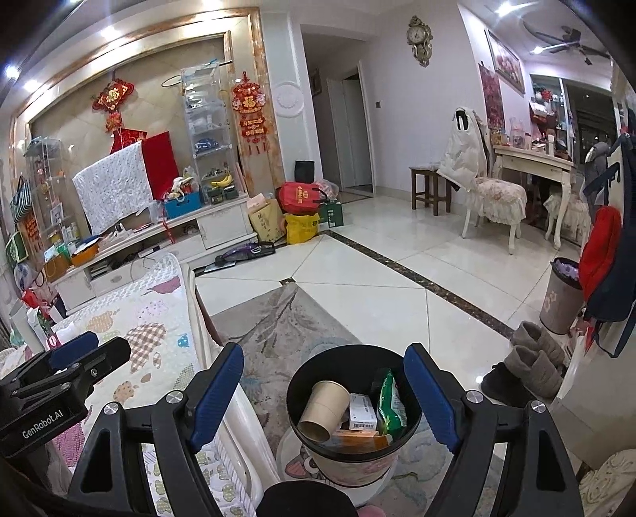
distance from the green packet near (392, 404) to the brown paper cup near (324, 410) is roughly 0.1 metres
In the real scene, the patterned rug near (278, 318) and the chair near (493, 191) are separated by 1.6 metres, point to point.
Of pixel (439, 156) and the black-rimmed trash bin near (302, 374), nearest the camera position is the black-rimmed trash bin near (302, 374).
